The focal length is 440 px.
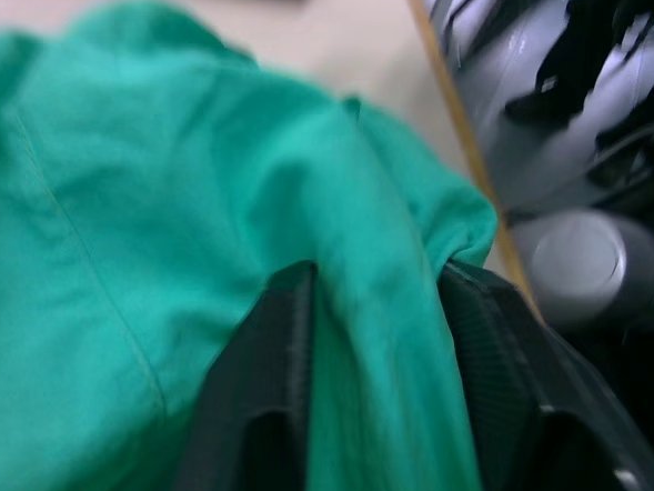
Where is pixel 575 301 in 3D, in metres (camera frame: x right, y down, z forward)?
(0.184, 0.042, 0.322)

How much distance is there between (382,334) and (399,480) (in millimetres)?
22

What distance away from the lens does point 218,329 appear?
0.091m

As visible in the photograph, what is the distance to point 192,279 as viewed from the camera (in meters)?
0.099

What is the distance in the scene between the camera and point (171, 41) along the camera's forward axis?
124 millimetres

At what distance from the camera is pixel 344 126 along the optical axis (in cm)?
10.3

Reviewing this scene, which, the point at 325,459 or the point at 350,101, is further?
the point at 350,101

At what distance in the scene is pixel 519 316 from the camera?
6.9 centimetres

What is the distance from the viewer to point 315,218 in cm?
9.2

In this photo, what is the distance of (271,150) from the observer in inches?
4.19

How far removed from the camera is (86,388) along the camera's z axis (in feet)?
0.264

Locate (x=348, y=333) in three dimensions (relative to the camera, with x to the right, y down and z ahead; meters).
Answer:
(0.004, 0.016, 0.078)

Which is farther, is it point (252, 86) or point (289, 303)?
point (252, 86)

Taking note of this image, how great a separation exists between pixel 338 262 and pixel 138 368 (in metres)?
0.043

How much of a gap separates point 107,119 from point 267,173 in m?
0.041

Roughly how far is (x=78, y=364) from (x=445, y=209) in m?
0.085

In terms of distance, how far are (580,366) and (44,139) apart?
0.119 metres

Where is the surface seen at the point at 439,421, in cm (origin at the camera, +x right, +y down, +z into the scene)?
(1.8, 2.9, 7.1)

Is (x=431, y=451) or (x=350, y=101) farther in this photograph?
(x=350, y=101)

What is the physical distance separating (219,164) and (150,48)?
0.139 ft

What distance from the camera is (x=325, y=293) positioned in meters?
0.084
